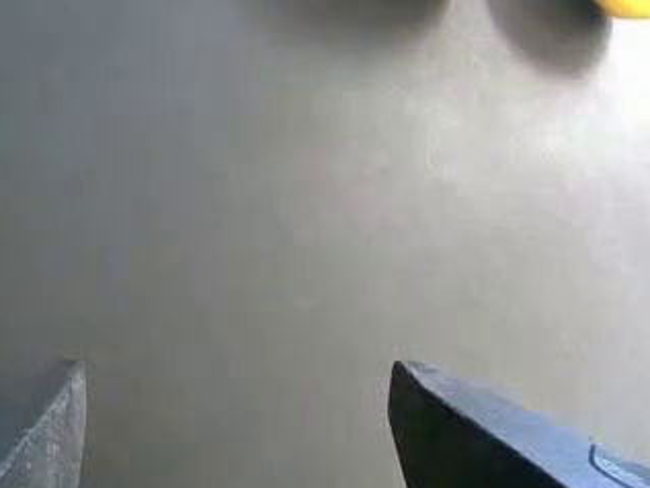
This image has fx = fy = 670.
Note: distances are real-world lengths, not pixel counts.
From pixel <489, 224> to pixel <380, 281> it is 49 mm.
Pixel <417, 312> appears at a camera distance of 177 mm.
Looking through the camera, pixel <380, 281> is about 173 mm away.
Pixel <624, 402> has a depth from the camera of 213 mm.
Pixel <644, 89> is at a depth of 296 mm.
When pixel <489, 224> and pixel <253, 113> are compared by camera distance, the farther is pixel <489, 224>.
